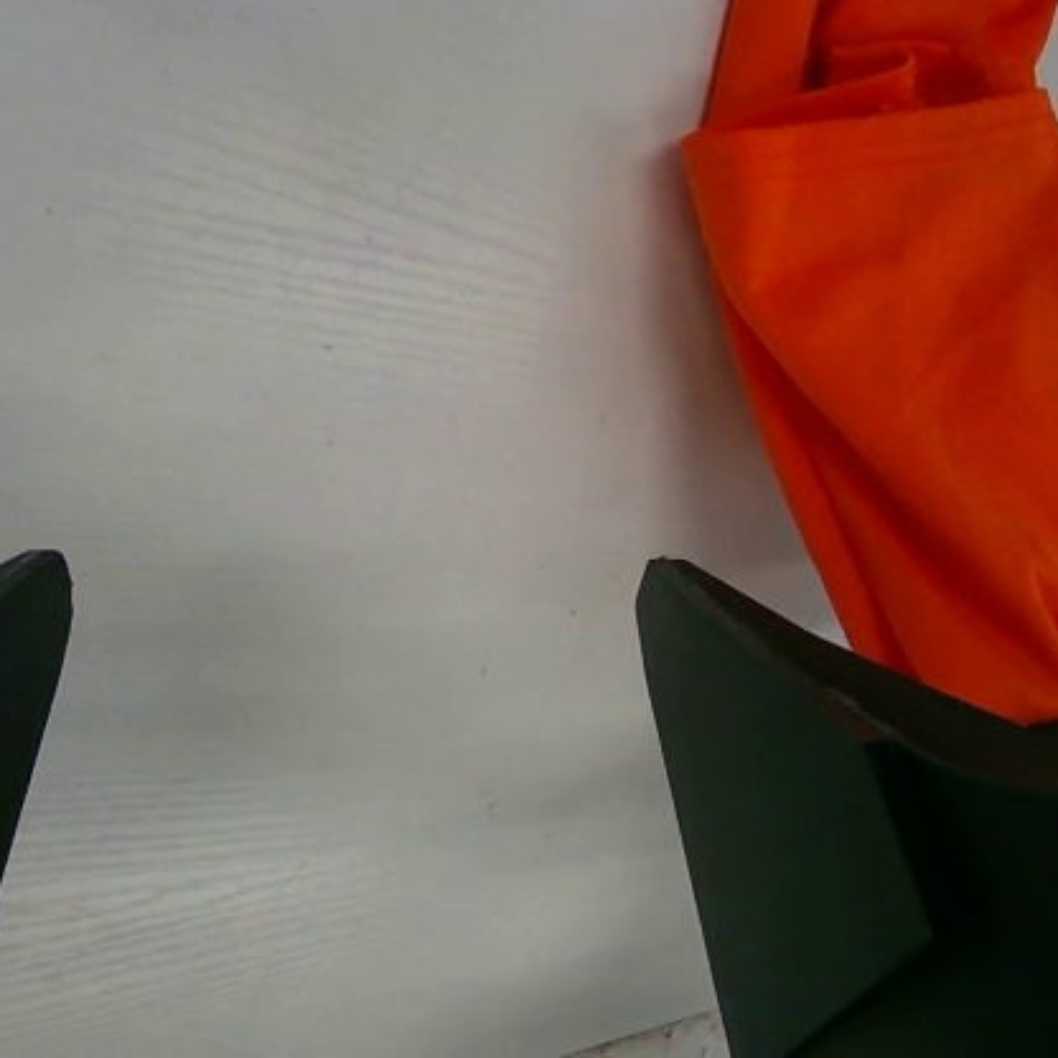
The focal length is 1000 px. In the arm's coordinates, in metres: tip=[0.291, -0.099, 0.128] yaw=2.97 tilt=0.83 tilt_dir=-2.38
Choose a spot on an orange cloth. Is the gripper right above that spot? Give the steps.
Orange cloth: pixel (881, 166)
Spot straight below the gripper: (112, 435)
Offset right in the image ≈ 0.216 m
Offset up in the image ≈ 0.067 m
Image right, in the arm's axes = (cos(yaw), sin(yaw)) = (cos(2.97), sin(2.97)) = (-0.985, 0.171)
Image up, in the arm's axes = (-sin(yaw), cos(yaw)) = (-0.171, -0.985)
Move = offset right · image right + offset up · image up = 0.216 · (-0.985, 0.171) + 0.067 · (-0.171, -0.985) = (-0.224, -0.029) m
New position = tip + move = (0.291, -0.099) + (-0.224, -0.029) = (0.067, -0.128) m
Distance to move = √((-0.224)² + (-0.029)²) = 0.226 m
Lined up (within 0.02 m)? 0.226 ≥ 0.02, so no
